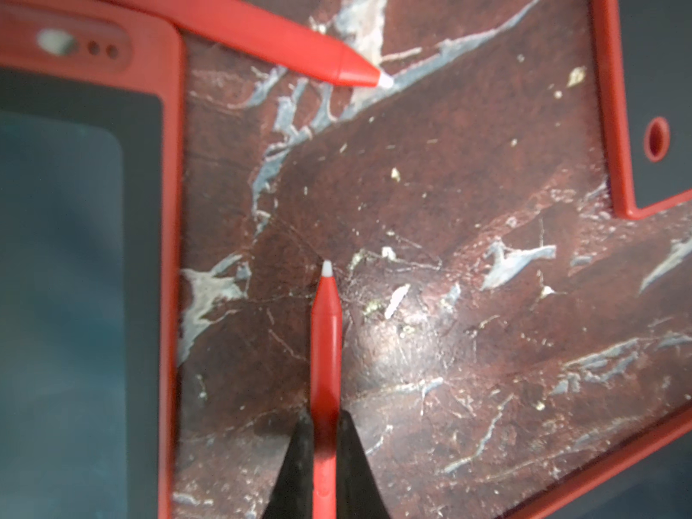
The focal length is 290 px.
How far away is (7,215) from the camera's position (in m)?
0.064

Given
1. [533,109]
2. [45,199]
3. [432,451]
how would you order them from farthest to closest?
[432,451] → [533,109] → [45,199]

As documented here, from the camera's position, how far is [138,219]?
2.75 inches

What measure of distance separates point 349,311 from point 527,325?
6.1 centimetres

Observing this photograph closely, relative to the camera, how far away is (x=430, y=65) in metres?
0.079

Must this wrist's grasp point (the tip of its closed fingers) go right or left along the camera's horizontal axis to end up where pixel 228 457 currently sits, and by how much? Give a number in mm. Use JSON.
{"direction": "left", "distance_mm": 32}

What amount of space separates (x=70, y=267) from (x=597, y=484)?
0.192 meters

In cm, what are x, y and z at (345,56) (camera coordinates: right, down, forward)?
(-0.1, -4.7, 7.2)

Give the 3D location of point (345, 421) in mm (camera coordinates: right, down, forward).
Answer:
(-1, 45, 87)

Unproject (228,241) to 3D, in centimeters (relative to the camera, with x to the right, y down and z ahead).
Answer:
(-3.3, -0.5, 7.9)

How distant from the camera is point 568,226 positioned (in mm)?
97

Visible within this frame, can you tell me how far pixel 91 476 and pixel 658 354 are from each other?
197 mm

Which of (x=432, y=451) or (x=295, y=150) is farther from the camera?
(x=432, y=451)

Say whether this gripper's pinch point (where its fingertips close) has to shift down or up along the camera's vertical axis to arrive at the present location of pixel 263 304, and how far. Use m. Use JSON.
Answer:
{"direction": "up", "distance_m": 0.038}

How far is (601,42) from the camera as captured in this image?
0.084 metres

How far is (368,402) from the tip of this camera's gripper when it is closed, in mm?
16

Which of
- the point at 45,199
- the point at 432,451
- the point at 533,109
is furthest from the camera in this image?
the point at 432,451

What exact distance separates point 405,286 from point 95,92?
0.093 metres

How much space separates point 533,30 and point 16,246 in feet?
0.471

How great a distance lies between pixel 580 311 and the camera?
10.5 centimetres

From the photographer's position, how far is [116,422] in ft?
0.264

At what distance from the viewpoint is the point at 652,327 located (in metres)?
0.113

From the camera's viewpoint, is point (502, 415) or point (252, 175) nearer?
point (252, 175)

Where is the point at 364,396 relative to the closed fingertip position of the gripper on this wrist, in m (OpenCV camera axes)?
(0.013, -0.007, 0.003)

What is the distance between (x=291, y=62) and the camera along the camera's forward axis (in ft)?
0.228

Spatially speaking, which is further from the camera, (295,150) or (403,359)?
(403,359)
